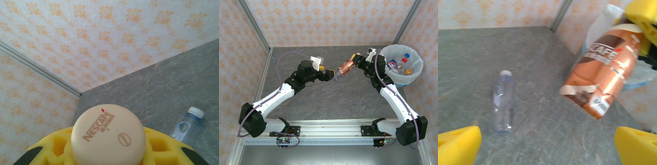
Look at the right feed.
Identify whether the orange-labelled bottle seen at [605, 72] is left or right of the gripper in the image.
Going by the photo, right.
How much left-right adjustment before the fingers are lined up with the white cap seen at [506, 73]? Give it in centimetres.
My estimate is 12.0 cm to the left.
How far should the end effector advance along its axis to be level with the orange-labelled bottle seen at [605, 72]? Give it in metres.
0.064 m in the pointing direction.
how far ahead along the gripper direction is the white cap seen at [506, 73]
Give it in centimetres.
The white cap seen at [506, 73]: 29.0 cm.
